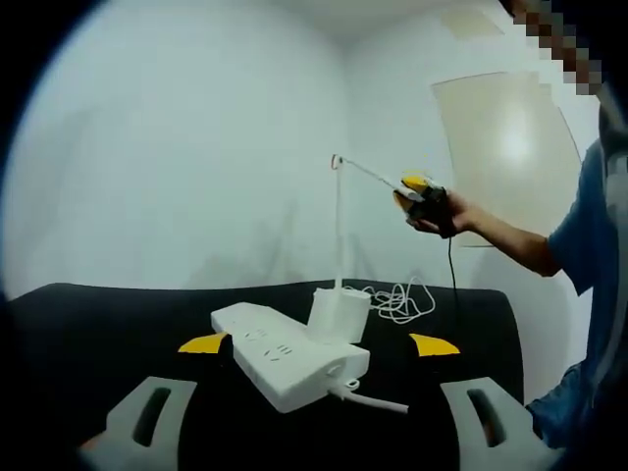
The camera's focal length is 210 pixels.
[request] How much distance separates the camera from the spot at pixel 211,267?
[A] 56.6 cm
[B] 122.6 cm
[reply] [A]
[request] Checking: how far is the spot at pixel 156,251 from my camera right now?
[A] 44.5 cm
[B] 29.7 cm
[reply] [A]
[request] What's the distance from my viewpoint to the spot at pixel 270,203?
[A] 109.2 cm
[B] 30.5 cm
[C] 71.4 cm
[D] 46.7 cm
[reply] [C]
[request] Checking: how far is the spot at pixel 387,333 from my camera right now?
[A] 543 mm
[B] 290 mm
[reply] [B]
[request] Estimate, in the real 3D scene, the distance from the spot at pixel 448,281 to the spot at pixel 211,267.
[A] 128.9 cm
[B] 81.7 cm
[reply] [B]
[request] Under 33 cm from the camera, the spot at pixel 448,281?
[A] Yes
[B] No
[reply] [B]
